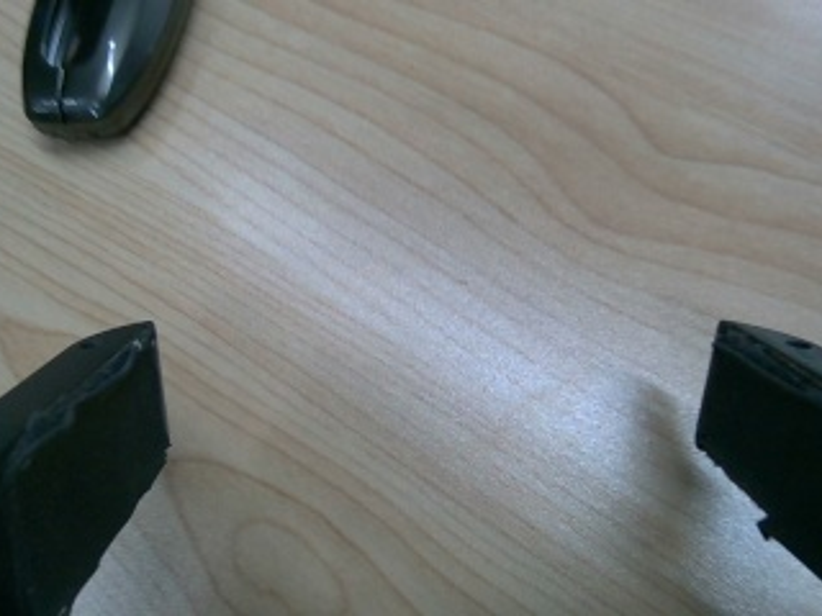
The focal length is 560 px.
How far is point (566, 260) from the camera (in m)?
0.12
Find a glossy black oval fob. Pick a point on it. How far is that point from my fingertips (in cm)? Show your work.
Where the fingertips would meet: at (426, 340), depth ≈ 11.2 cm
Glossy black oval fob: at (101, 42), depth ≈ 14.3 cm
Forward = object depth − fingertip depth = 14.3 − 11.2 = 3.1 cm
Right of the fingertips ≈ -8.1 cm
Down from the fingertips ≈ -7.5 cm
Straight-line distance = √(forward² + right² + down²) = √(3.1² + (-8.1)² + (-7.5)²) = 11.5 cm
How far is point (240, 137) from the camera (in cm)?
14.7
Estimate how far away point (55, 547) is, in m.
0.06
